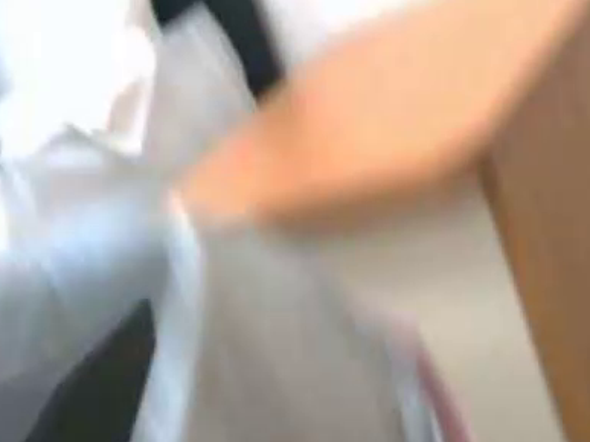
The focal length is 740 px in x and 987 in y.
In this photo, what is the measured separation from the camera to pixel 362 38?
29.62 inches

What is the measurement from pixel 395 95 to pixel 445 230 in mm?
138

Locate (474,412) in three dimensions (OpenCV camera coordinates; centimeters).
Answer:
(11.3, 8.9, 45.0)

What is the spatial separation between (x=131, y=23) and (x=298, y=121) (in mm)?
267

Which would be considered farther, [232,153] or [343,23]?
[343,23]

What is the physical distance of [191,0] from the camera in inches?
34.67

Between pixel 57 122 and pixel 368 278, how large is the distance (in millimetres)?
397

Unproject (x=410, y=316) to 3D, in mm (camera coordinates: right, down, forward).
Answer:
(72, 44, 448)

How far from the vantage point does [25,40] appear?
2.607ft

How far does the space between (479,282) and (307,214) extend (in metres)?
0.107

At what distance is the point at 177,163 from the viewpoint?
2.585ft

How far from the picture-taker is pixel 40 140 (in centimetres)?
72.2

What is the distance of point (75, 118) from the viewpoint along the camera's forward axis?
73.6cm

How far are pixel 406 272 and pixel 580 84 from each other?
5.33 inches

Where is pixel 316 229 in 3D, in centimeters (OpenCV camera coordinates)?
(1.4, 0.4, 45.1)

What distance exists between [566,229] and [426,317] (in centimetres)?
9.2

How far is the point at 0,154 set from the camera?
702 mm

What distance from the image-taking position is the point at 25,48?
2.607 ft

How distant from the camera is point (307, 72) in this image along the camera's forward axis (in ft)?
2.553
